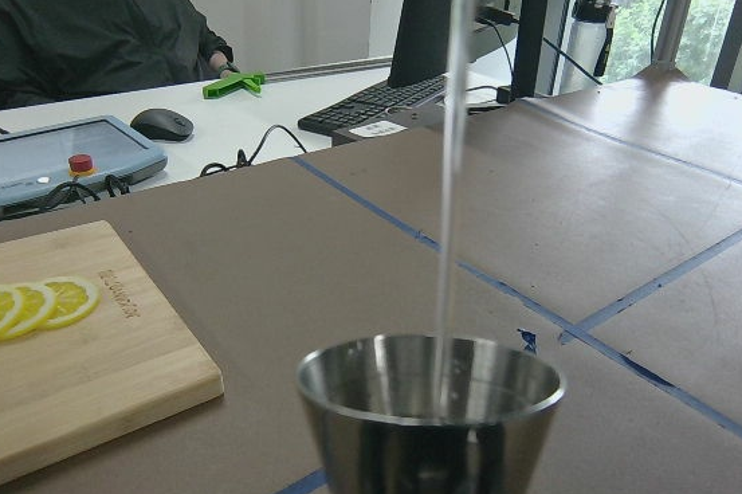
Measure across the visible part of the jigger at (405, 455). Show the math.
Physical span ≈ 6.3 cm
Edge pixels: (321, 455), (538, 455)
Apparent span = 538 - 321 = 217 px
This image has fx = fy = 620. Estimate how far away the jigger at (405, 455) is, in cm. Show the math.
Distance from the camera = focal length × physical span / apparent span = 620 × 6.3 / 217 = 18.0 cm
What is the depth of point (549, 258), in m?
0.551
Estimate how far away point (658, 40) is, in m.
1.130
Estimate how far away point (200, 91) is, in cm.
127.6
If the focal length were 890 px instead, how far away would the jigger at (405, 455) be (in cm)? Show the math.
Distance from the camera = focal length × physical span / apparent span = 890 × 6.3 / 217 = 25.8 cm
